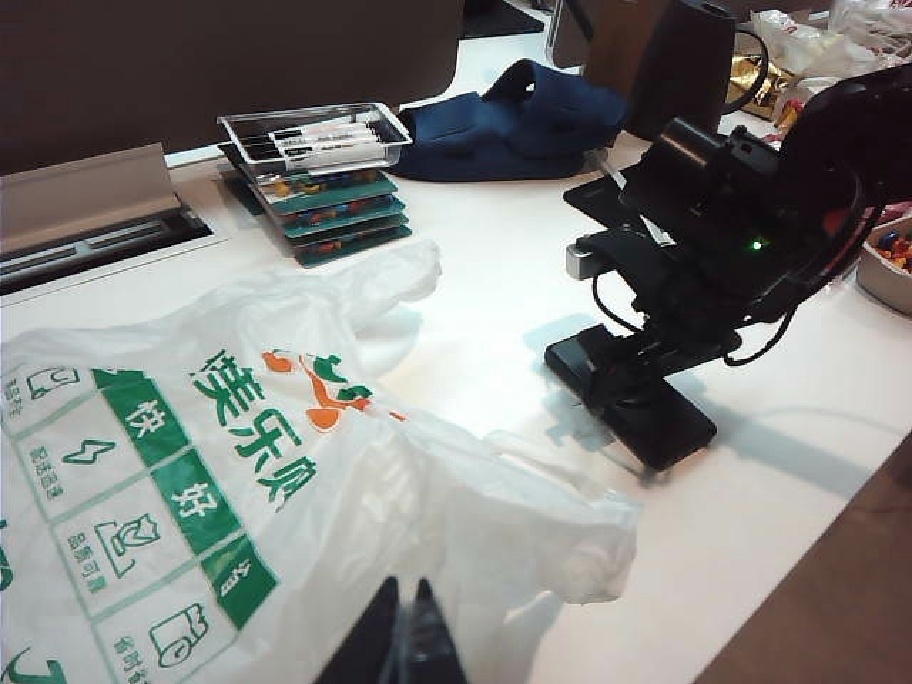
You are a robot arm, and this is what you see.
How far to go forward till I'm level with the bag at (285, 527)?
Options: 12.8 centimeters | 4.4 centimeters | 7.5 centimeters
12.8 centimeters
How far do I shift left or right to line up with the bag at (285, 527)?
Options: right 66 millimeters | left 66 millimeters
left 66 millimeters
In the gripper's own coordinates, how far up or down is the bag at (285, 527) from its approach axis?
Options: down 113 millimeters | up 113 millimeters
down 113 millimeters
